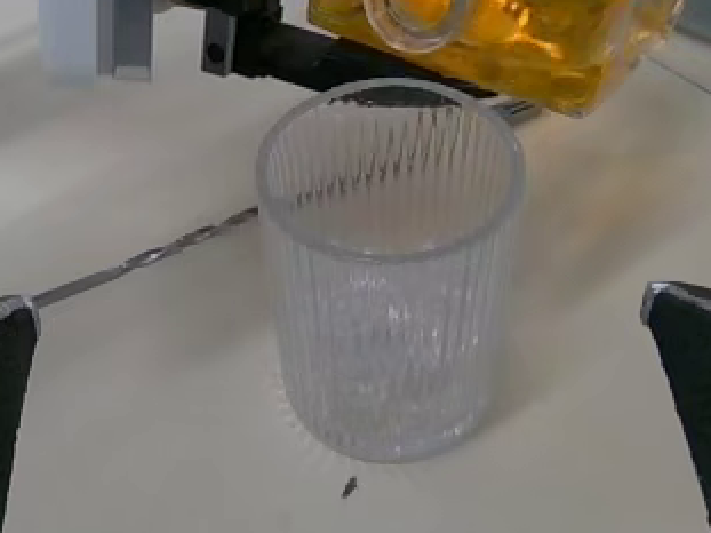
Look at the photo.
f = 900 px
What is the distance between the camera and the surface at (19, 154)? Roughly is fine.
roughly 367mm

Is the separation between the surface at (682, 330) and the camera under 160mm? True or false?
true

Give me the direct distance from the surface at (138, 223) to the surface at (307, 211). Roughly is fine.
roughly 113mm

What's the camera's distance to the surface at (485, 513)? Roughly is fine.
roughly 262mm

Measured from the camera, is the surface at (138, 223) farther than the surface at (440, 46)? True or false?
true

What depth does the camera see the surface at (307, 211) at? Roughly is fine.
roughly 250mm

